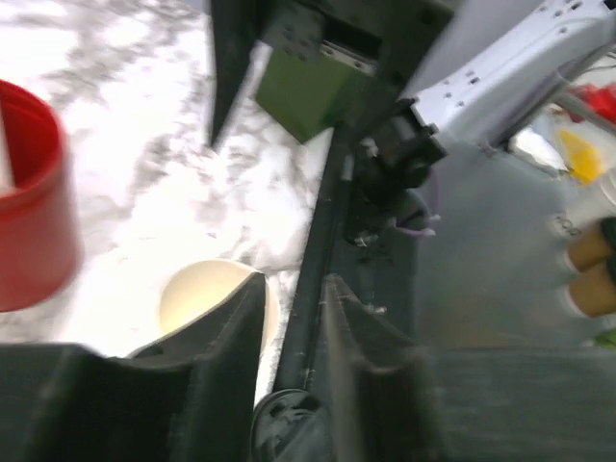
Question: Could you work out the distance between the surface at (559, 275) and the surface at (155, 299), in inches?
Answer: 26.1 inches

Question: Which is nearer to us in this shot, the surface at (449, 332) or the surface at (559, 275)?
Answer: the surface at (449, 332)

Question: which is nearer, the surface at (543, 229) or the surface at (340, 268)
Answer: the surface at (340, 268)

Question: Looking at this photo, is the surface at (523, 250) farther from the camera than the surface at (448, 327)? (Y/N)
Answer: Y

Question: is the surface at (155, 299) closer than 30 inches to the camera
(Y/N)
Answer: Y

Question: If you stretched a string from the surface at (543, 229) straight to the surface at (340, 268), how long would it be, in inches?
Answer: 18.9 inches

